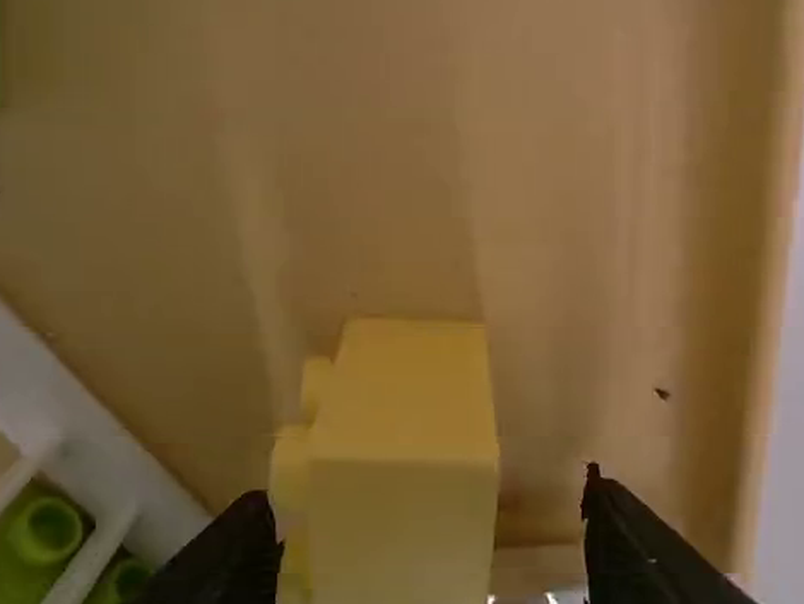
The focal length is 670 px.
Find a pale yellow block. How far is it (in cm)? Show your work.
Pixel: (402, 438)
Opposite edges: (308, 501), (495, 501)
Size in the image = 495 - 308 = 187 px
True size ≈ 2.0 cm
Distance from the camera = focal length · true size / size in the image = 670 · 2.0 / 187 = 7.2 cm
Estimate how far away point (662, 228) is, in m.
0.090
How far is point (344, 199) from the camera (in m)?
0.091
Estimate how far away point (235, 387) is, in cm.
10.2
